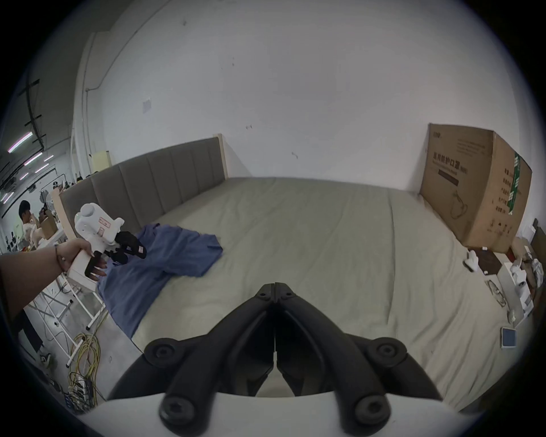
Operator: Is the point at column 201, row 169 or is the point at column 144, row 308 the farther one from the camera?
Robot: the point at column 201, row 169
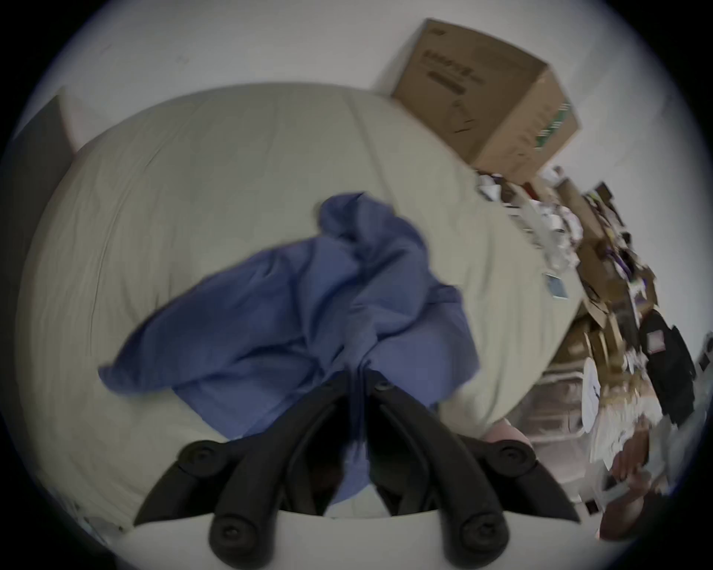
Operator: Is the point at column 420, row 230 or is the point at column 225, row 300 the farther one from the camera?
Robot: the point at column 420, row 230
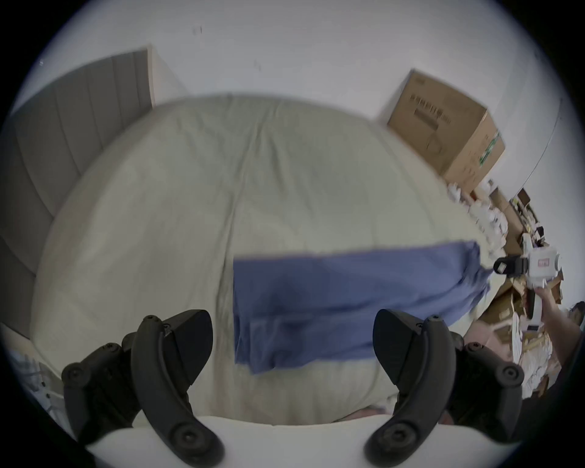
Operator: Is the point at column 236, row 140 or is the point at column 243, row 263 the farther one from the camera?
Robot: the point at column 236, row 140
